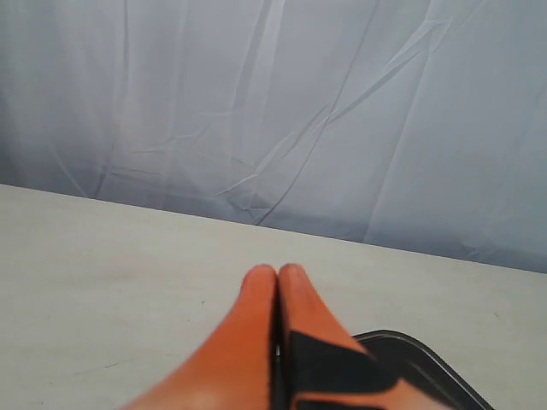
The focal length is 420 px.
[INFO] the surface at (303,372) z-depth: 0.068 metres
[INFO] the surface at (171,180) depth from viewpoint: 0.736 metres
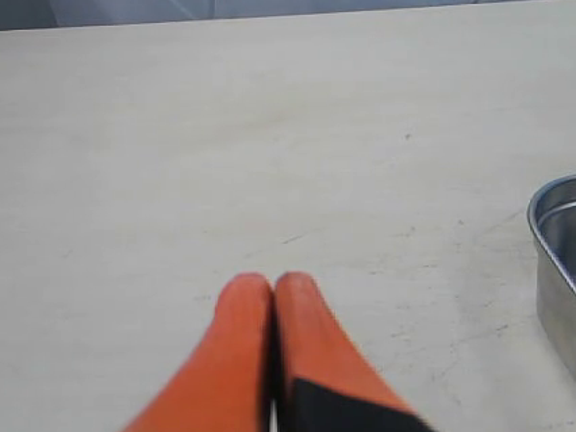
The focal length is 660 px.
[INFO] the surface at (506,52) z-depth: 0.560 metres
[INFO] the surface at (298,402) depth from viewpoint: 0.080 metres
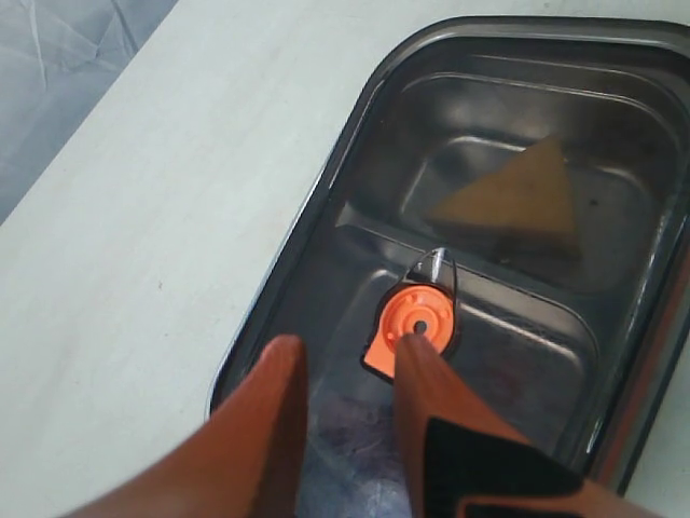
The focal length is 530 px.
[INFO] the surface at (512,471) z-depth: 0.067 metres
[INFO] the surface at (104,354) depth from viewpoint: 0.384 metres
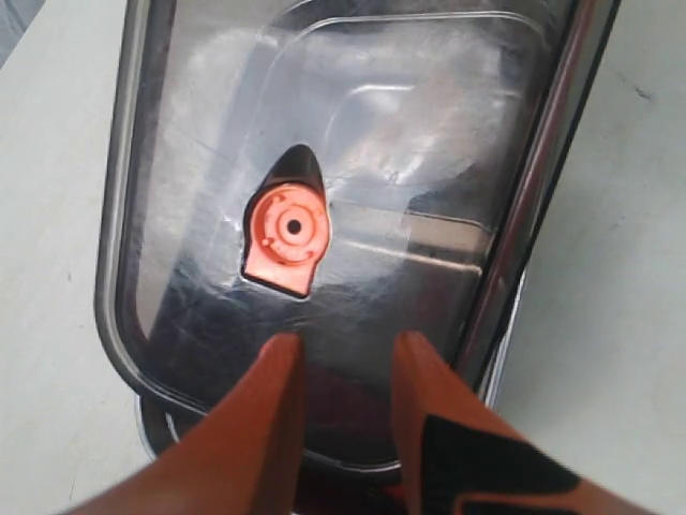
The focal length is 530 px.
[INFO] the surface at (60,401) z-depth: 0.333 metres
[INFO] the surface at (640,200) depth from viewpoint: 0.225 metres
